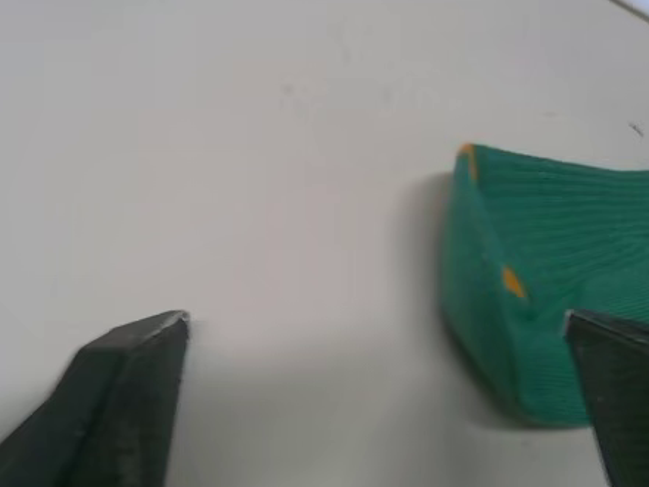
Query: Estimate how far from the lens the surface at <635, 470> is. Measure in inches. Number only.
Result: 3.0
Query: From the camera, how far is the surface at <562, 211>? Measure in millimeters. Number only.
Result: 163
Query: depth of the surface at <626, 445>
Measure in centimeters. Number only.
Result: 7.9
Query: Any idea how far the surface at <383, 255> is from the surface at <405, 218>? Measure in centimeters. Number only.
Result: 1.5
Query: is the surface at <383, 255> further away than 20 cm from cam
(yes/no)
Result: No.
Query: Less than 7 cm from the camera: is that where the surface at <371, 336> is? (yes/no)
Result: No.
